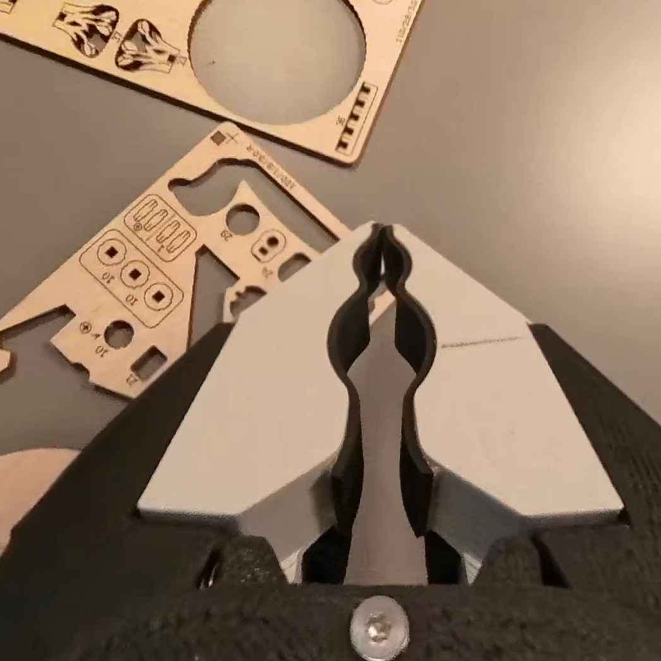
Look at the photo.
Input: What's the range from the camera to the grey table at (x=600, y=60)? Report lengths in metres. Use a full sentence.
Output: From the viewpoint of this photo, the grey table at (x=600, y=60) is 0.185 metres away.
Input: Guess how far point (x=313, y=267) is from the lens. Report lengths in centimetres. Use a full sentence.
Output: Point (x=313, y=267) sits 11.4 centimetres from the camera.
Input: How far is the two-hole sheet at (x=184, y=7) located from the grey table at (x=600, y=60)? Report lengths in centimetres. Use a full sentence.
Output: Measured point to point, the two-hole sheet at (x=184, y=7) and the grey table at (x=600, y=60) are 16.4 centimetres apart.
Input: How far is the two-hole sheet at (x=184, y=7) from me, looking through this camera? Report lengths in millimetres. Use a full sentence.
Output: In camera coordinates, the two-hole sheet at (x=184, y=7) has a depth of 187 millimetres.
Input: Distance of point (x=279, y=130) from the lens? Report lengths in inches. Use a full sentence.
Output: The depth of point (x=279, y=130) is 7.2 inches.
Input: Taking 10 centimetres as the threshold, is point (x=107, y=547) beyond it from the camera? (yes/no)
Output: no
